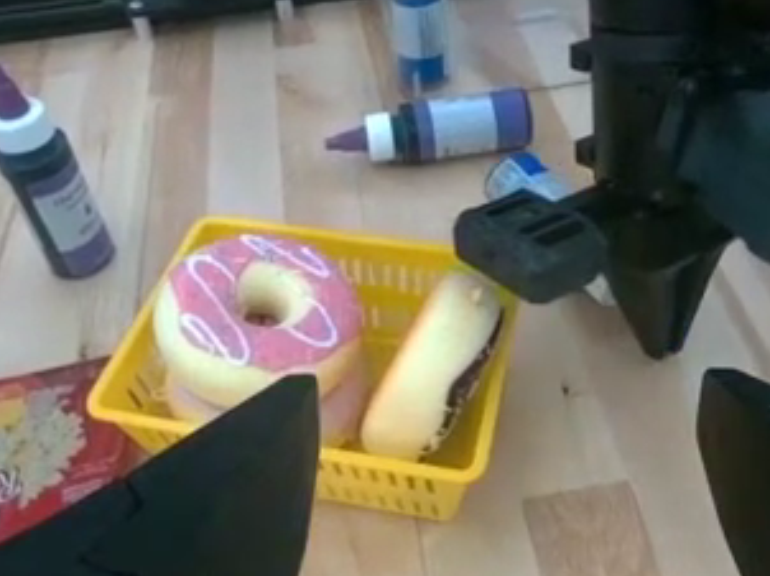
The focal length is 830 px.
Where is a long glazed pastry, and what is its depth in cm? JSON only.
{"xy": [437, 363], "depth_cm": 29.7}
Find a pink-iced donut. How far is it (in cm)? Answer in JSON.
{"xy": [261, 317], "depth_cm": 35.0}
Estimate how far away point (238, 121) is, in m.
0.542
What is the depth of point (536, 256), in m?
0.294
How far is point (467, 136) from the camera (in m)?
0.483
